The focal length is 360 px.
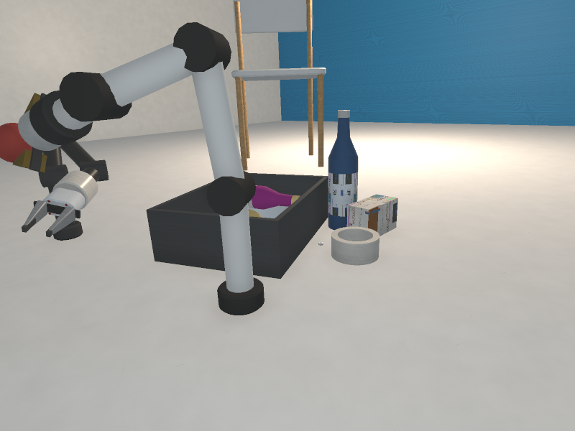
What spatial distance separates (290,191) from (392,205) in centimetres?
30.4

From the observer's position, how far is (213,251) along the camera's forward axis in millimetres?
741

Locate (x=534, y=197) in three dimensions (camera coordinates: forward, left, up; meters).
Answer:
(1.167, -0.796, 0.057)

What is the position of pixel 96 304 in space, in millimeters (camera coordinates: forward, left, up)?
(641, 338, -157)

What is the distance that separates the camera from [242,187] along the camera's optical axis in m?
0.526

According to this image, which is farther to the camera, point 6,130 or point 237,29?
point 237,29

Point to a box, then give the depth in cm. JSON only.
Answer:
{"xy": [374, 213], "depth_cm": 85.5}

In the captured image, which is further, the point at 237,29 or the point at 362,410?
the point at 237,29

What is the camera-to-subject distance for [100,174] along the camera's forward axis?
90.2 centimetres

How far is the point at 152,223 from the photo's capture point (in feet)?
2.539

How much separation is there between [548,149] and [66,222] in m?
2.400

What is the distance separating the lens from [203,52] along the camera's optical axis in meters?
0.474

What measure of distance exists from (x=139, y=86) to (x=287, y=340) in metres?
0.404

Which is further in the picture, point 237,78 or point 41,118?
point 237,78

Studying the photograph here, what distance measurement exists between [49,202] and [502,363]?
853mm

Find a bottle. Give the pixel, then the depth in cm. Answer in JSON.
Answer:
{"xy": [342, 174], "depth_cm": 89.6}

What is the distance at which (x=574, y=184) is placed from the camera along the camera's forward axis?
51.27 inches

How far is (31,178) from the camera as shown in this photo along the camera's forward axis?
5.837 feet

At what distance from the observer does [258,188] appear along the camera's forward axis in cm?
91.1
